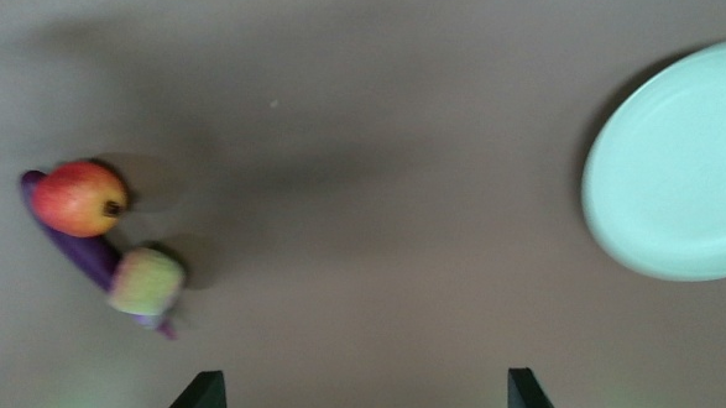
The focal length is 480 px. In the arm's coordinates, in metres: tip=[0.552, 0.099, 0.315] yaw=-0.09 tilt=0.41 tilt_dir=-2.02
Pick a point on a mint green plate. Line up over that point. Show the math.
Mint green plate: at (688, 173)
Going straight down, the gripper lands at: (433, 105)
Error right in the picture ≈ 0.235 m
Error up in the picture ≈ -0.055 m
Picture right, in the arm's axes = (cos(yaw), sin(yaw)) = (cos(-0.09), sin(-0.09)) = (0.996, -0.090)
Picture up, in the arm's axes = (-sin(yaw), cos(yaw)) = (0.090, 0.996)
Move = error right × picture right + error up × picture up = 0.235 × (0.996, -0.090) + (-0.055) × (0.090, 0.996) = (0.229, -0.076) m
Goal = tip + move = (0.552, 0.099) + (0.229, -0.076) = (0.781, 0.023) m
Distance to move = √(0.229² + (-0.076)²) = 0.241 m
Lined up before the move (within 0.02 m)? 0.241 ≥ 0.02, so no
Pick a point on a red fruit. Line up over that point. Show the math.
Red fruit: at (78, 200)
Going straight down, the gripper lands at: (433, 105)
Error right in the picture ≈ -0.343 m
Error up in the picture ≈ -0.087 m
Picture right, in the arm's axes = (cos(yaw), sin(yaw)) = (cos(-0.09), sin(-0.09)) = (0.996, -0.090)
Picture up, in the arm's axes = (-sin(yaw), cos(yaw)) = (0.090, 0.996)
Move = error right × picture right + error up × picture up = -0.343 × (0.996, -0.090) + (-0.087) × (0.090, 0.996) = (-0.349, -0.056) m
Goal = tip + move = (0.552, 0.099) + (-0.349, -0.056) = (0.203, 0.043) m
Distance to move = √((-0.349)² + (-0.056)²) = 0.353 m
Lined up before the move (within 0.02 m)? 0.353 ≥ 0.02, so no
